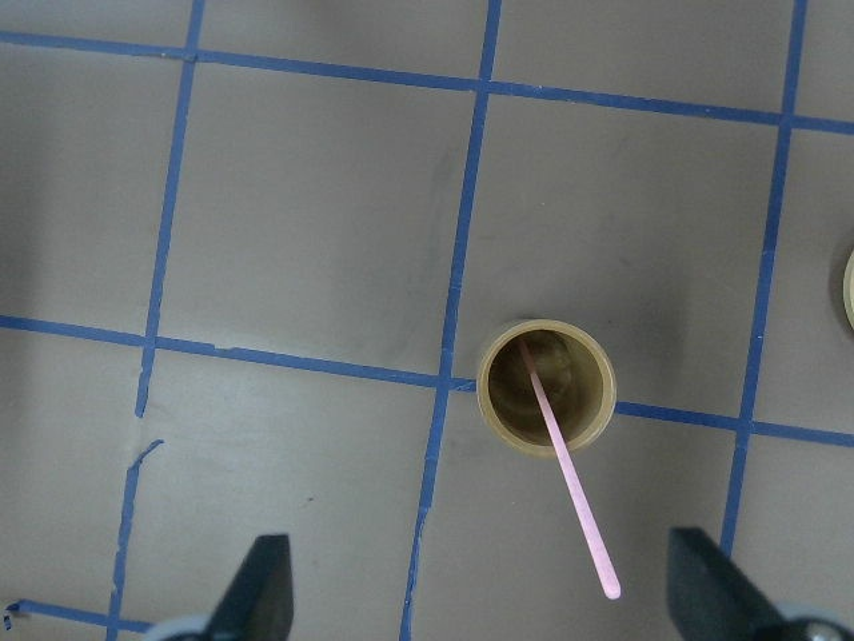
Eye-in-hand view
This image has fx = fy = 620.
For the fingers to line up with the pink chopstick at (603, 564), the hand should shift 7.0 cm right.
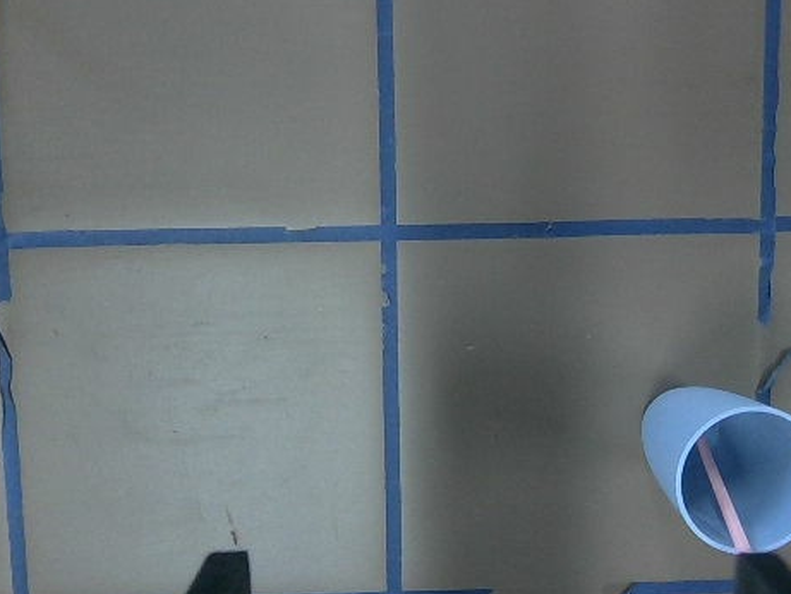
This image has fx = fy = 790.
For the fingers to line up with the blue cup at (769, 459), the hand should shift 18.8 cm right.
